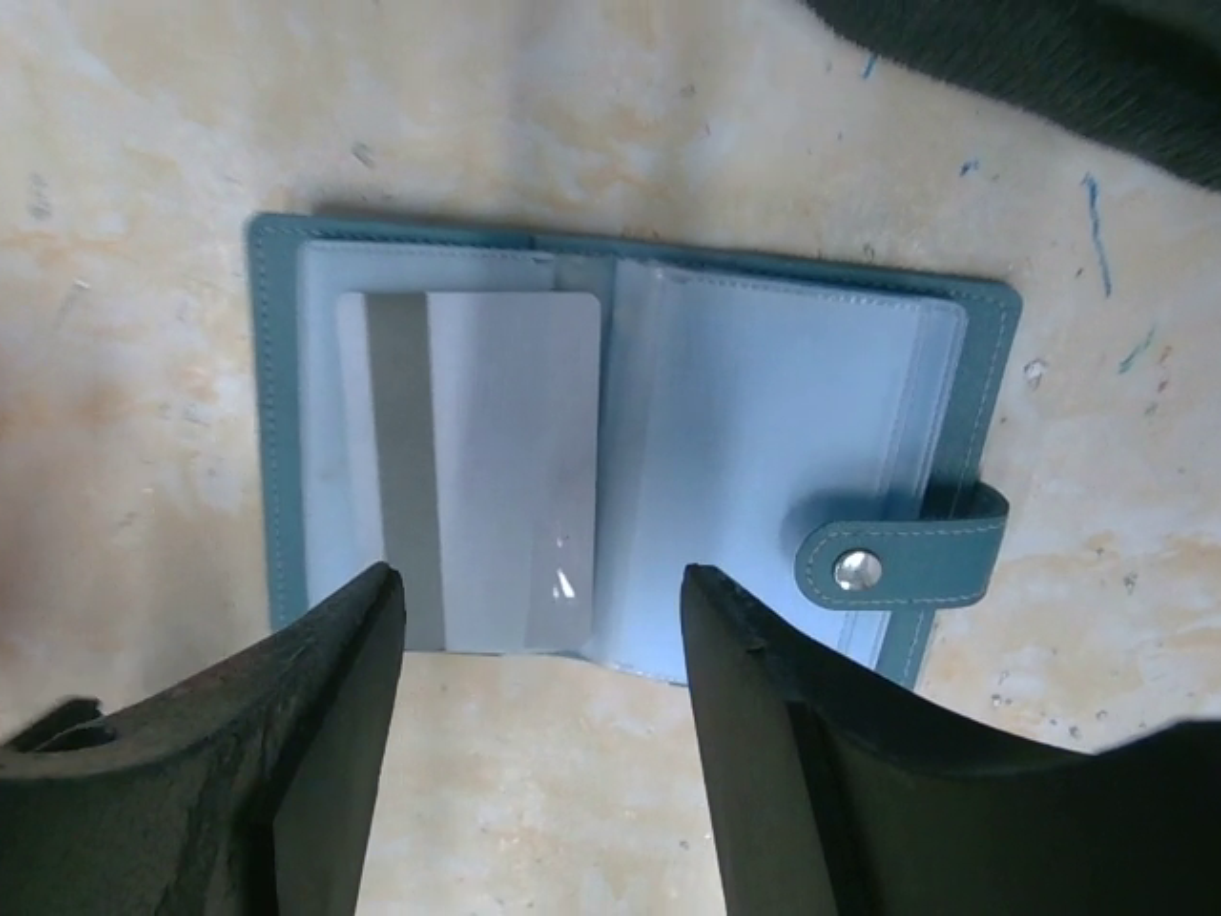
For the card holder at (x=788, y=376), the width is 10 centimeters.
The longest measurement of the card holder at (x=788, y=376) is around 16 centimeters.
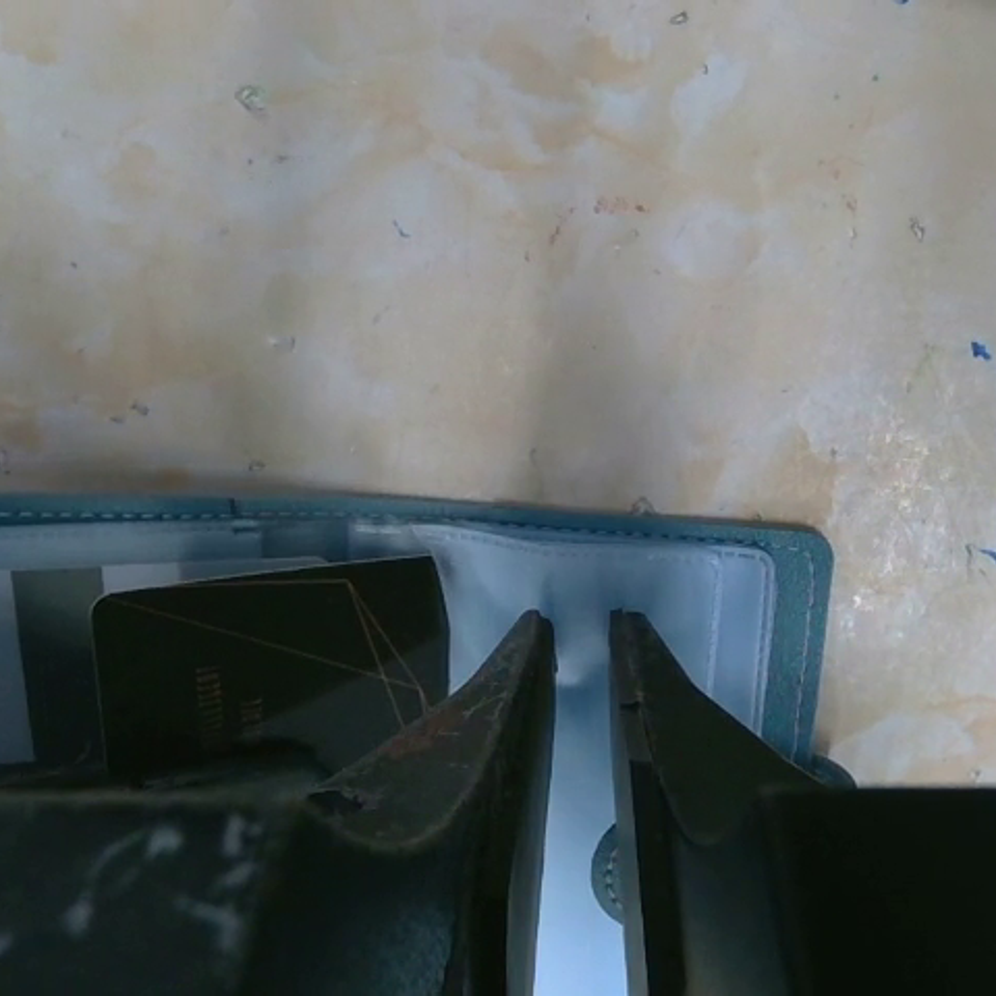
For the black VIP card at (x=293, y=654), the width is 3 centimeters.
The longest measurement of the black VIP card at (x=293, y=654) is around 5 centimeters.
